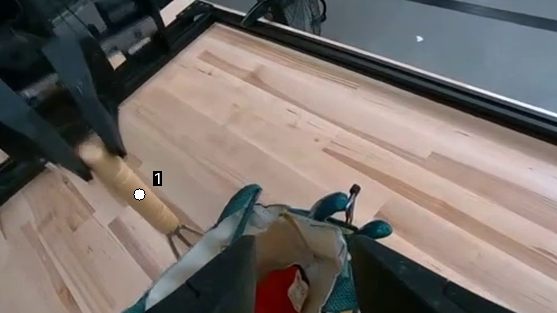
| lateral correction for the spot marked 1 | Left. |
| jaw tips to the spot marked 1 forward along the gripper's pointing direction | 12 cm. |
